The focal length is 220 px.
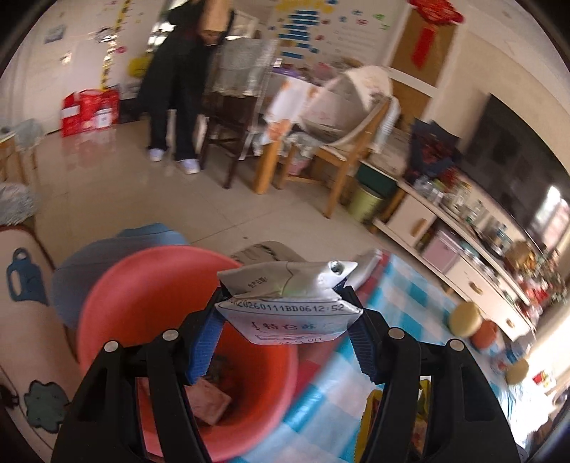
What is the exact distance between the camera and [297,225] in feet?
4.242

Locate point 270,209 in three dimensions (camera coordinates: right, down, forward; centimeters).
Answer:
(-9.8, -15.4, 132.1)

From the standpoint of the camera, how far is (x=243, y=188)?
1.408 metres

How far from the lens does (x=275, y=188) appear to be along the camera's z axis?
1542mm

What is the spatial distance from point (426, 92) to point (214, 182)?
1.692 meters

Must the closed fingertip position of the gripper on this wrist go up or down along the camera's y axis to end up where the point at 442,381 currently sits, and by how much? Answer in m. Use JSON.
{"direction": "down", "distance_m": 0.017}

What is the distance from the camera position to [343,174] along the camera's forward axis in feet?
4.206

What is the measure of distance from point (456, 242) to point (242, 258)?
4.423 feet

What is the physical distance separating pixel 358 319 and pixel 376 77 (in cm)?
136.0

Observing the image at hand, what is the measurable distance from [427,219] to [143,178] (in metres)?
1.860

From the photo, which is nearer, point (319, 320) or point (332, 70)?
point (319, 320)

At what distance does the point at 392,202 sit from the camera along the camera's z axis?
1.359 m

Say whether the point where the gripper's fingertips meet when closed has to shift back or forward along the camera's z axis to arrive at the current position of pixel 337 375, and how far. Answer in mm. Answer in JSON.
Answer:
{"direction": "forward", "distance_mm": 87}

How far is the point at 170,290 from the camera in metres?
0.242

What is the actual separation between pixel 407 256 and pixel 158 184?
5.672 feet

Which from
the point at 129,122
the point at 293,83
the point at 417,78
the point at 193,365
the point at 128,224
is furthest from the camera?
the point at 129,122

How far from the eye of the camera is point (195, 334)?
0.075 metres

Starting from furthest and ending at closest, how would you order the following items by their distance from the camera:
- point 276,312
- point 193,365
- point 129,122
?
point 129,122, point 276,312, point 193,365

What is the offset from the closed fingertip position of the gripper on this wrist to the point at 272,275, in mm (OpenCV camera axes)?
(-6, -17, -35)

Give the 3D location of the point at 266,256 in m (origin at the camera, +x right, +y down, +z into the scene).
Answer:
(-0.057, 0.059, 0.623)

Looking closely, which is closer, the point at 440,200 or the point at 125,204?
the point at 125,204

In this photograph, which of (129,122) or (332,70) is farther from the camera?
(129,122)

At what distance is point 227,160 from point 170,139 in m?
0.510

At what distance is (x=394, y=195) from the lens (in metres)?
1.362

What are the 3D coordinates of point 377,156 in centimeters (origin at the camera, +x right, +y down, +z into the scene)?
(65.7, -56.5, 141.0)

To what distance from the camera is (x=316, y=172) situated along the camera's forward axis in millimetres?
1887

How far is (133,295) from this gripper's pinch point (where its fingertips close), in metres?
0.195
